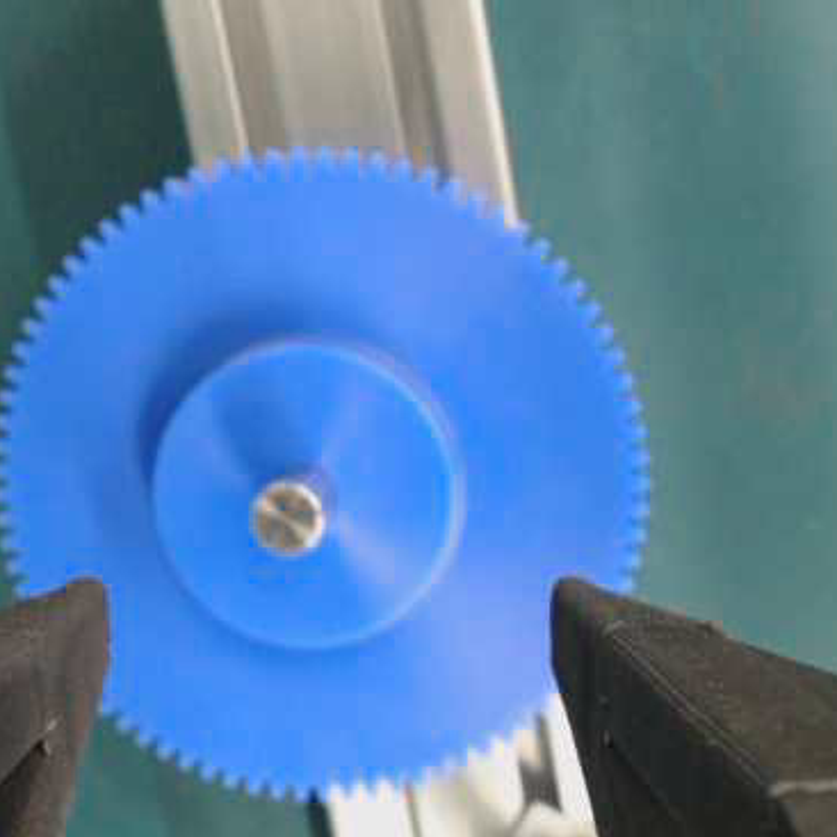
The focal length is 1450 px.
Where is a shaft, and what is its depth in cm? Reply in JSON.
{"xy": [288, 518], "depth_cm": 24.7}
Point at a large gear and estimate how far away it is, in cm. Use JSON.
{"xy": [320, 475], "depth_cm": 25.9}
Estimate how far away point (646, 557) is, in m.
0.324
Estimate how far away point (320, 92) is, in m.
0.282
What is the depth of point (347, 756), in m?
0.283
